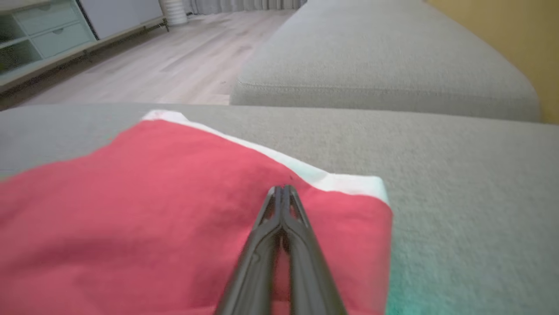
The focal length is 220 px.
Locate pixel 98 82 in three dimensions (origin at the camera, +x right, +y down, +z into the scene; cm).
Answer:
(-123.3, -62.8, 142.1)

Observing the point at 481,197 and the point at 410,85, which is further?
the point at 410,85

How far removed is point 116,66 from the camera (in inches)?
65.21

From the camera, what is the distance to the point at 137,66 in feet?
5.246

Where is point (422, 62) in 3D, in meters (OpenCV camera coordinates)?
(0.242, -0.190, 0.357)

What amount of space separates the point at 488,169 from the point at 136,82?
5.639 feet

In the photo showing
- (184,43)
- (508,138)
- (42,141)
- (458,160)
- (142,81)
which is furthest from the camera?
(184,43)

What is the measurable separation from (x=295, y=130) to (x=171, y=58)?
6.171ft

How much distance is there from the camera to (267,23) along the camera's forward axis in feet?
7.388

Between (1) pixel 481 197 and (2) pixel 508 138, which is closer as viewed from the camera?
(1) pixel 481 197

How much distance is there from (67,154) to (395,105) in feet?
1.415

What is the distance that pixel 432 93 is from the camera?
33.5 cm

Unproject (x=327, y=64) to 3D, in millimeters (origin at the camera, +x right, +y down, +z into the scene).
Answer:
(85, -199, 386)

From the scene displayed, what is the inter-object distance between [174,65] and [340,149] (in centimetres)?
175.9

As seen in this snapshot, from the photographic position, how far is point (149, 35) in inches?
92.77

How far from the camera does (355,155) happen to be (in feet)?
0.553

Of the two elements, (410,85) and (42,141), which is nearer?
(42,141)

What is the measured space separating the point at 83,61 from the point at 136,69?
0.846 meters

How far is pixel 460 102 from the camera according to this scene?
0.330 meters

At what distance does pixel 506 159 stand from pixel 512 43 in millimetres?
486

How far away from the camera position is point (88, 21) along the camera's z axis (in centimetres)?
157.7

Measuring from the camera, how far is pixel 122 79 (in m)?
1.421

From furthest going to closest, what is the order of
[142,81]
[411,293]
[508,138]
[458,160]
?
[142,81]
[508,138]
[458,160]
[411,293]
